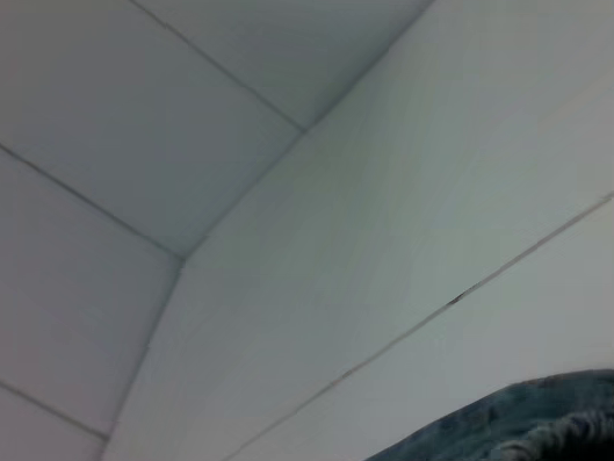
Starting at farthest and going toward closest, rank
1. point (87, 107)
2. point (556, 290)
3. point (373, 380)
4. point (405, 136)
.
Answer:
point (87, 107) → point (405, 136) → point (373, 380) → point (556, 290)

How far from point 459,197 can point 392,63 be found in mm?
400

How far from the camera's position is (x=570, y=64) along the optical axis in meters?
0.50

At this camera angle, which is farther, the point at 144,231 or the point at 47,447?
the point at 144,231

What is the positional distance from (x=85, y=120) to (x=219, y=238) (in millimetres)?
274

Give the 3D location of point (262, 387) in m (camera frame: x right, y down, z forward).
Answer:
(-0.040, 0.141, 0.638)

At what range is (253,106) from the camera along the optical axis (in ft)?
3.35

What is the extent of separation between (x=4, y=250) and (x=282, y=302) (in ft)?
1.77

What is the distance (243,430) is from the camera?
624 millimetres

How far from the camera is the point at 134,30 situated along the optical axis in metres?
0.98

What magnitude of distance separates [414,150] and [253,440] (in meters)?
0.29

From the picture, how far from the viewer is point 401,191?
2.039ft

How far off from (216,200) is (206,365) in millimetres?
396

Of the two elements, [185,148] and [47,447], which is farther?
[185,148]

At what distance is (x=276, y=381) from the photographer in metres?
0.62

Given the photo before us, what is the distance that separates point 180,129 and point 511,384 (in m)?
0.83

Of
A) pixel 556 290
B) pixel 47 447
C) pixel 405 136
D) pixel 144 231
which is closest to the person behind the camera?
pixel 556 290

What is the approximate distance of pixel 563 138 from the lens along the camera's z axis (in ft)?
1.47

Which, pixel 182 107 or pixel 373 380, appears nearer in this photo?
pixel 373 380

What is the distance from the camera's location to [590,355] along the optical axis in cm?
32.6

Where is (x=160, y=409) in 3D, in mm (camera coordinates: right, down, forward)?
(-179, 219, 872)

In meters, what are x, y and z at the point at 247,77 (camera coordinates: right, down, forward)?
(-0.084, -0.217, 0.993)

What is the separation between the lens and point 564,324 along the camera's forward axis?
0.35 m
